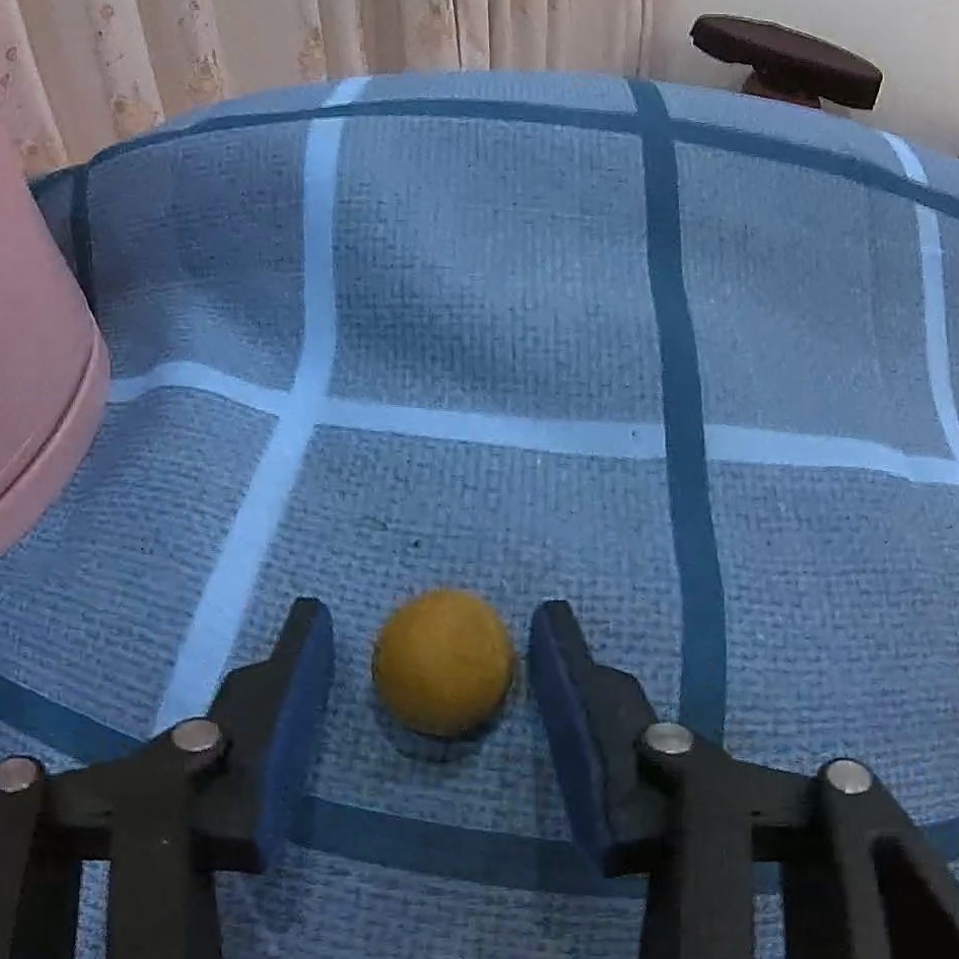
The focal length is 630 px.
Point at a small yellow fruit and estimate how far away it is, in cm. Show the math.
Pixel: (443, 661)
Edges: (410, 729), (477, 596)
Apparent span = √((477 − 410)² + (729 − 596)²) = 149 px
Real span ≈ 2.7 cm
Depth = focal length × real span / apparent span = 630 × 2.7 / 149 = 11.4 cm
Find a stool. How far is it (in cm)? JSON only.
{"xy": [784, 59], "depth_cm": 128.0}
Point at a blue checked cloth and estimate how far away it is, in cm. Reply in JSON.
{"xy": [521, 326], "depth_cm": 16.8}
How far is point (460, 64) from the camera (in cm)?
109.9
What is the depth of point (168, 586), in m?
0.134
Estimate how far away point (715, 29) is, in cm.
134.7
